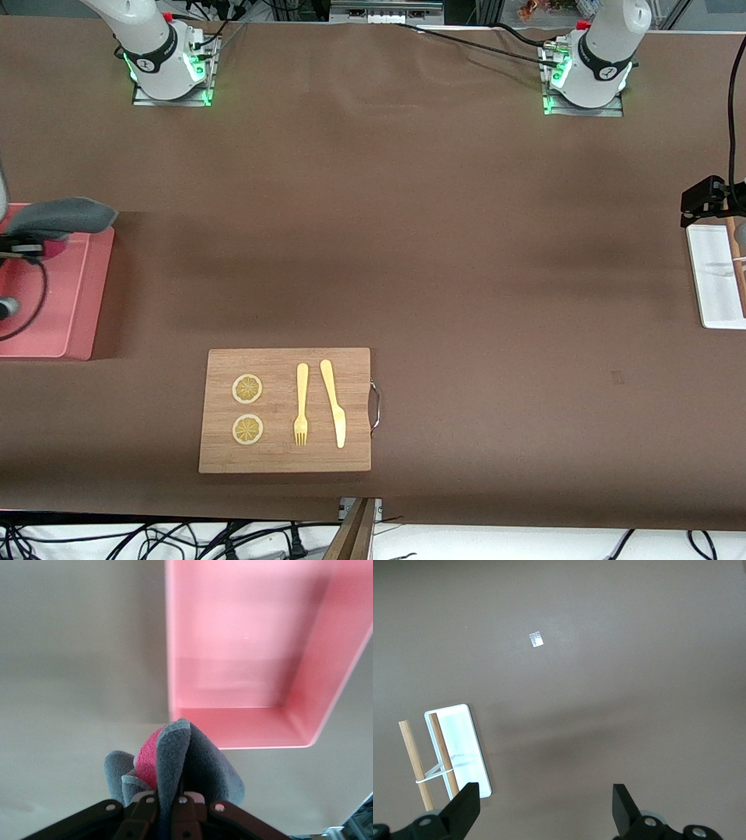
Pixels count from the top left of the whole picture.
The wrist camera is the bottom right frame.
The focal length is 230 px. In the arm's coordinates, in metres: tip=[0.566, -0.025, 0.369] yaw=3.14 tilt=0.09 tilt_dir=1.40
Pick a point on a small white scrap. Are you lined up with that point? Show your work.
Small white scrap: pixel (536, 639)
Where the gripper would land: (559, 701)
Error right in the picture ≈ -0.048 m
Error up in the picture ≈ 0.141 m
Picture right, in the arm's axes = (cos(yaw), sin(yaw)) = (cos(3.14), sin(3.14)) = (-1.000, 0.002)
Picture up, in the arm's axes = (-sin(yaw), cos(yaw)) = (-0.002, -1.000)
Move = error right * picture right + error up * picture up = -0.048 * (-1.000, 0.002) + 0.141 * (-0.002, -1.000) = (0.048, -0.141) m
Target = tip + move = (0.566, -0.025) + (0.048, -0.141) = (0.614, -0.166) m
Distance to move = sqrt(0.048^2 + (-0.141)^2) = 0.149 m
Lined up (within 0.02 m)? 0.149 >= 0.02, so no
